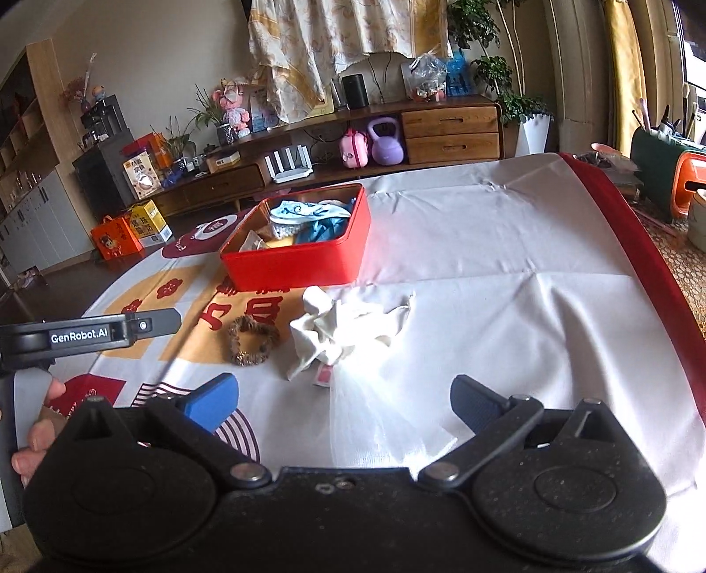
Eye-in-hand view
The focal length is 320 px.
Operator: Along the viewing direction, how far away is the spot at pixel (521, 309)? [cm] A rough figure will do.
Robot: Approx. 30 cm
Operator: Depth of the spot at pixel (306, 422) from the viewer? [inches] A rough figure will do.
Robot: Approx. 10 in
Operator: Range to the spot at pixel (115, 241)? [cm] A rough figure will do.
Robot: Approx. 204 cm
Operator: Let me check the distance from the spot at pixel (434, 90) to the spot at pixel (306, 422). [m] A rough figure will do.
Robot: Approx. 1.72 m
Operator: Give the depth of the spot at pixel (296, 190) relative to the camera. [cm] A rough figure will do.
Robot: Approx. 227 cm
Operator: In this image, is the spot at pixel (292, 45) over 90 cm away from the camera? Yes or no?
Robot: Yes
